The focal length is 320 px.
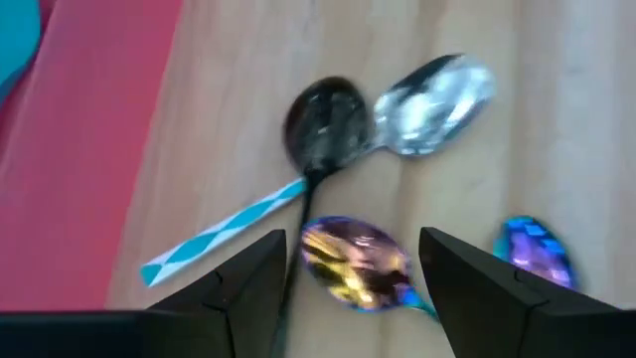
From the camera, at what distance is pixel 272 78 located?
0.549ft

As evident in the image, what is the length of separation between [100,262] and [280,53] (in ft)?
0.455

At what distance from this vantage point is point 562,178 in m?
0.145

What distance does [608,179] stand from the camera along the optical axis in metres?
0.143

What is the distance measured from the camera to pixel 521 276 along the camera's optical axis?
0.069 m

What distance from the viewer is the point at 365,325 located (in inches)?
5.59

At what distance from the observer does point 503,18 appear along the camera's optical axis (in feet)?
0.529

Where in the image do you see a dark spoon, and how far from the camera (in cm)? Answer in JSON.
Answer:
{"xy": [323, 125], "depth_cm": 14.8}

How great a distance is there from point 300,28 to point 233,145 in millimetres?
72

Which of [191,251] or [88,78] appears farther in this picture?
[88,78]

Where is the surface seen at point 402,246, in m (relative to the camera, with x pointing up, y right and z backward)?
(-0.029, 0.037, -0.146)

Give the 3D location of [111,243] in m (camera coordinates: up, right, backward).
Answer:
(-0.030, -0.104, -0.158)

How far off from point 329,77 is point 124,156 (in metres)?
0.114

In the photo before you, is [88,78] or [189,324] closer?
[189,324]

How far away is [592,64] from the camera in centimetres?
15.3

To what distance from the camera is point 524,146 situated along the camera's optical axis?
0.149 meters

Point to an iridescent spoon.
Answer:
(355, 263)

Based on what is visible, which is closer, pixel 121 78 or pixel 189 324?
pixel 189 324

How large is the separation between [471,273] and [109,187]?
170 mm
